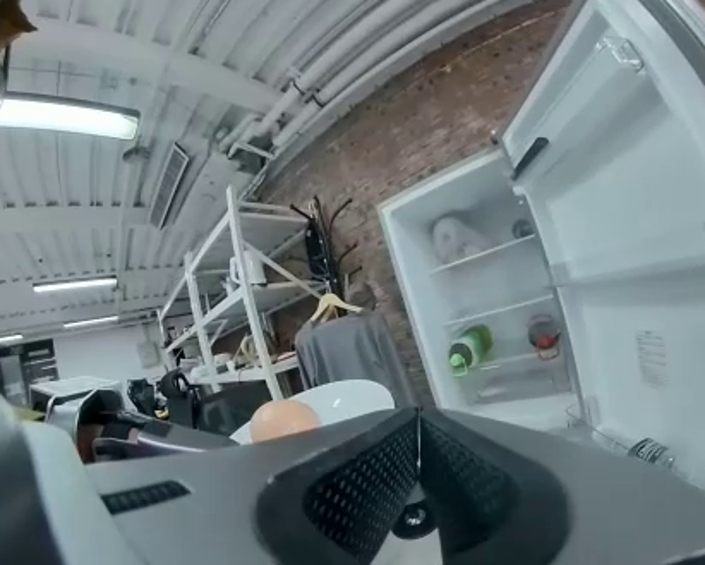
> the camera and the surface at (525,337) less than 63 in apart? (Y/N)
Y.
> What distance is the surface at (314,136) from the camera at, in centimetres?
About 189.0 cm.
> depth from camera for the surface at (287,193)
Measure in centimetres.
About 214.7 cm.
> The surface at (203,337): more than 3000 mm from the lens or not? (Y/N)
N.
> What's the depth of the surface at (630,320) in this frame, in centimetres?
About 26.5 cm.
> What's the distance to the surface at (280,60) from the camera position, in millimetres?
About 1360 mm.
